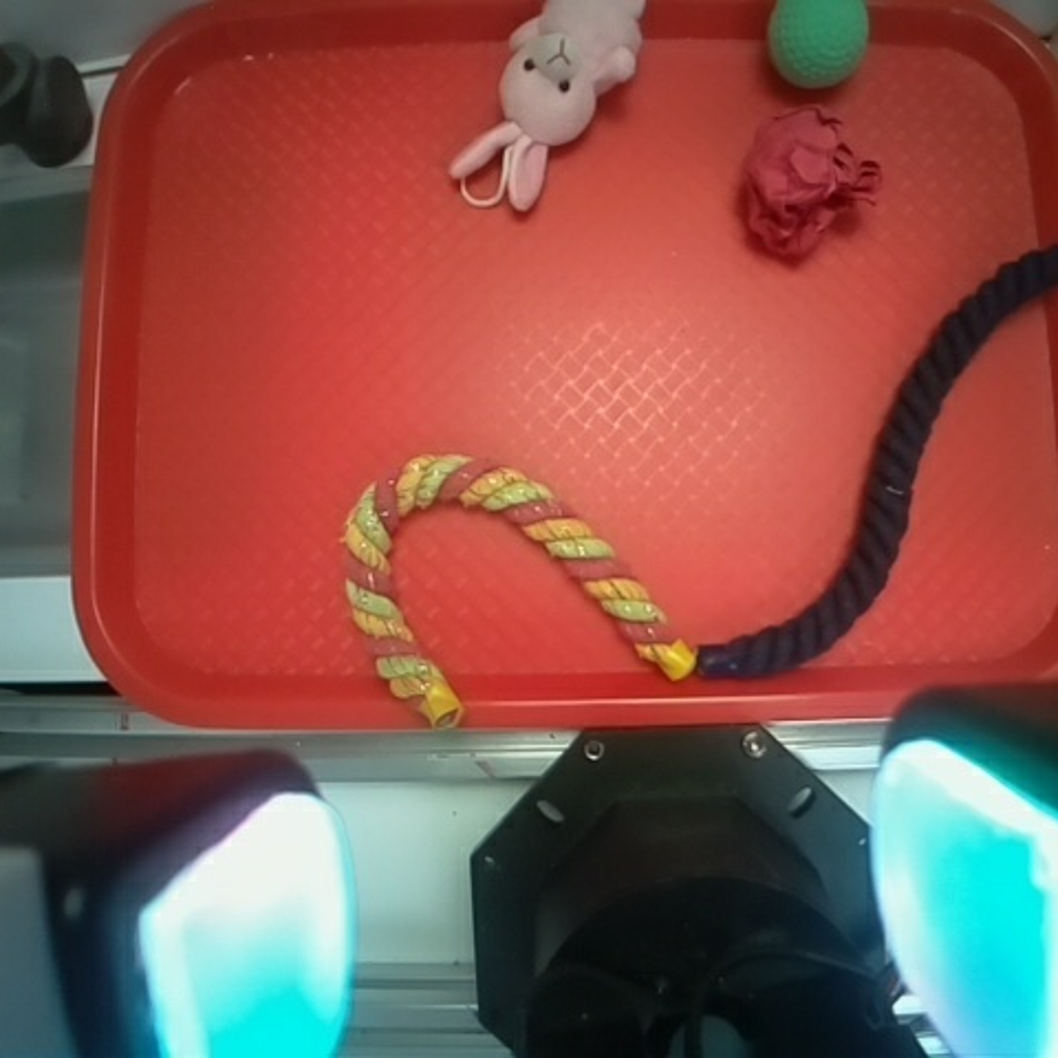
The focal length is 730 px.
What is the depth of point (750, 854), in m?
0.217
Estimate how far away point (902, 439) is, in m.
0.272
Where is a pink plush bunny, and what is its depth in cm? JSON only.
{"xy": [549, 87], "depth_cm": 26.1}
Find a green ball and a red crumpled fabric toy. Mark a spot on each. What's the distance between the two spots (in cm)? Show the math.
Green ball: pixel (816, 38), depth ≈ 26.5 cm
Red crumpled fabric toy: pixel (803, 181), depth ≈ 24.6 cm
Offset in the image plane ≈ 6.8 cm
Depth offset = 26.5 - 24.6 = 1.9 cm
Total distance = sqrt(offset in the image plane^2 + depth offset^2) = sqrt(6.8^2 + 1.9^2) = 7.1 cm
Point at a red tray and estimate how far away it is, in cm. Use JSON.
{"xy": [281, 331], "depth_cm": 27.9}
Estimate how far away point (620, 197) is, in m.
0.285
